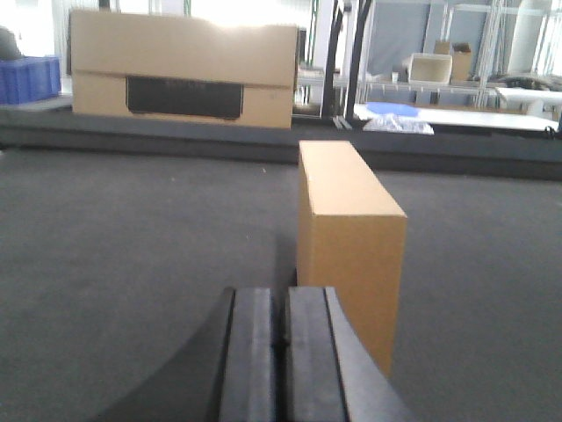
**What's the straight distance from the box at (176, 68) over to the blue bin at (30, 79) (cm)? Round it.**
about 105 cm

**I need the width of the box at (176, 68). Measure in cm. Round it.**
about 21 cm

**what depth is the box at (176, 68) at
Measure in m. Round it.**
about 0.93 m

